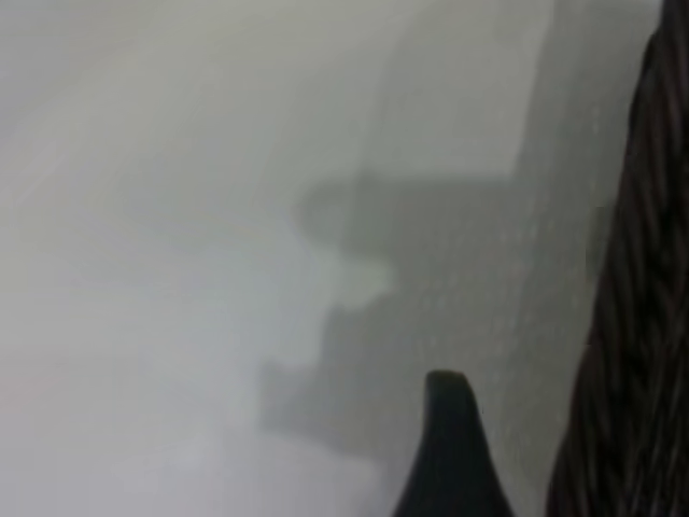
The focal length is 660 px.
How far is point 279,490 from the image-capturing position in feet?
0.833

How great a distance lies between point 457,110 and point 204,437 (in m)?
0.162

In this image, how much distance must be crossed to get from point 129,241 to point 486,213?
142mm

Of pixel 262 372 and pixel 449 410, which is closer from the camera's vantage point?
pixel 449 410

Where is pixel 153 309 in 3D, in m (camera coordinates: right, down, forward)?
(-0.079, 0.017, 0.265)

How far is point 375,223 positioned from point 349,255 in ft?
0.053

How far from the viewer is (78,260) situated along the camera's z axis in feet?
0.885

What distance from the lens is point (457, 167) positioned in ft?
0.838

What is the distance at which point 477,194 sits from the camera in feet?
0.833

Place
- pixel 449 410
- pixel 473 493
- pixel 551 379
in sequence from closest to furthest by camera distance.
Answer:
pixel 473 493 → pixel 449 410 → pixel 551 379

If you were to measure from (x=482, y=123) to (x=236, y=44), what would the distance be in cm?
10.3

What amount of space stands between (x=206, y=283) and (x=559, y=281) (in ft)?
0.448

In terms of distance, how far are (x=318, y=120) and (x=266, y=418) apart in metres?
0.119

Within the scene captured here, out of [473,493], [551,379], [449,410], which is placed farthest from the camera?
[551,379]

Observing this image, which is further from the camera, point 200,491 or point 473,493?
point 200,491

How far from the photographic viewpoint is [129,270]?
0.266 m

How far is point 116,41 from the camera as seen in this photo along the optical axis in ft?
0.893

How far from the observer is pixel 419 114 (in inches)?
10.14

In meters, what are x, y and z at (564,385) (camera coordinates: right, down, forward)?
(0.079, 0.044, 0.245)

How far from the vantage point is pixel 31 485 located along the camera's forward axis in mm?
266

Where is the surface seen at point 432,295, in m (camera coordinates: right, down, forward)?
(0.031, 0.011, 0.254)

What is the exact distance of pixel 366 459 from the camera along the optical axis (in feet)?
0.822
